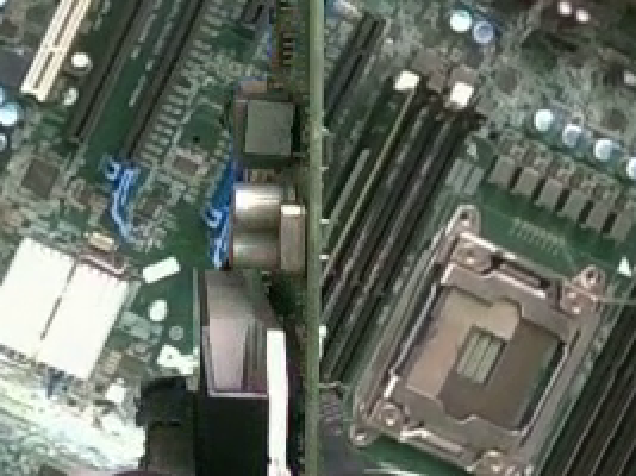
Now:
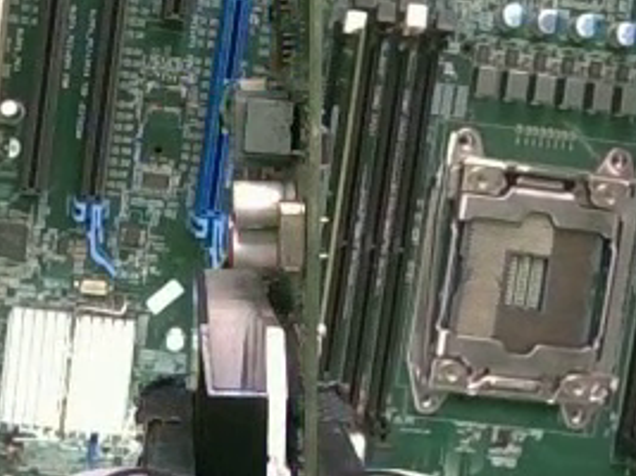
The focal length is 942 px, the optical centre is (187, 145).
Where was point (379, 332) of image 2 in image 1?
[339, 361]
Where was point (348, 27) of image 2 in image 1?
[399, 85]
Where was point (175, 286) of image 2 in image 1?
[172, 263]
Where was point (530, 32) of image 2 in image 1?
[552, 140]
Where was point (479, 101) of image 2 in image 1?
[490, 186]
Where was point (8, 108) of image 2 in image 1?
[79, 60]
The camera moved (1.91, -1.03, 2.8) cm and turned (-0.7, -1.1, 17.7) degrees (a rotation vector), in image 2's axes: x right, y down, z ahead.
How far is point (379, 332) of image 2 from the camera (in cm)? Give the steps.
In image 1: (339, 361)
Lens distortion: small
With the camera's turn undone = (339, 361) rotated by (0.7, 1.1, -17.7) degrees = (414, 291)
Disparity in y = 291 − 332 = -41 px
Pixels from centre = 291 − 145 = 146 px
Depth = (focal length × move down − pixels from centre × move ahead) ÷ disparity = (942 × (-1.03) − 146 × 2.8) ÷ (-41) = (-970.26 − 408.8) ÷ (-41) = -1379.06 ÷ (-41) = 33.6 cm
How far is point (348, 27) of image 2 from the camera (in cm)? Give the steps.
In image 1: (399, 85)
Lens distortion: small
With the camera's turn undone = (399, 85) rotated by (0.7, 1.1, -17.7) degrees = (388, 9)
Disparity in x = 388 − 348 = 40 px
Pixels from centre = 388 − 187 = 201 px
Depth = (focal length × move right − pixels from centre × move ahead) ÷ disparity = (942 × 1.91 − 201 × 2.8) ÷ 40 = (1799.22 − 562.8) ÷ 40 = 1236.42 ÷ 40 = 30.9 cm
